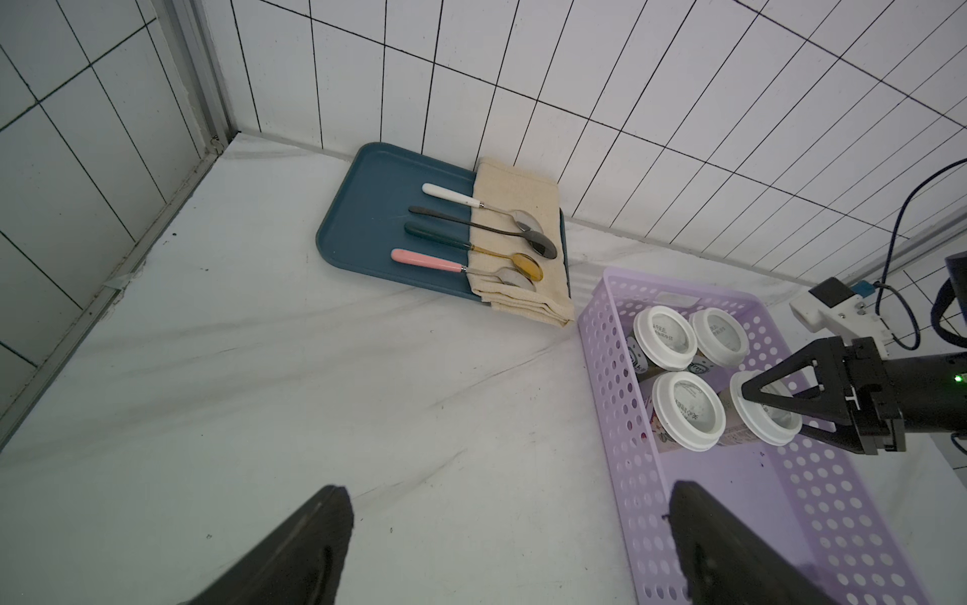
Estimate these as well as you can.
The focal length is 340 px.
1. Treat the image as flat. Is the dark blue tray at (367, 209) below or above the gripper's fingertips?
above
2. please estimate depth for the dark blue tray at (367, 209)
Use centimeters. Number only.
43.0
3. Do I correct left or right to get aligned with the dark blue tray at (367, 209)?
left
